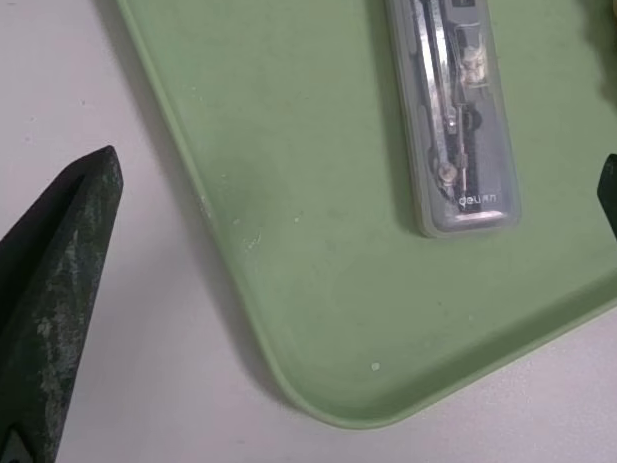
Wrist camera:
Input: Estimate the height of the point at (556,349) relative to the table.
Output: Its height is 0.000 m.
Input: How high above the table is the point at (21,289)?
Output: Its height is 0.127 m.
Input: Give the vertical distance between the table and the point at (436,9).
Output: Its height is 0.015 m.
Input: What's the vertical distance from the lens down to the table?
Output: The camera is at 0.220 m.
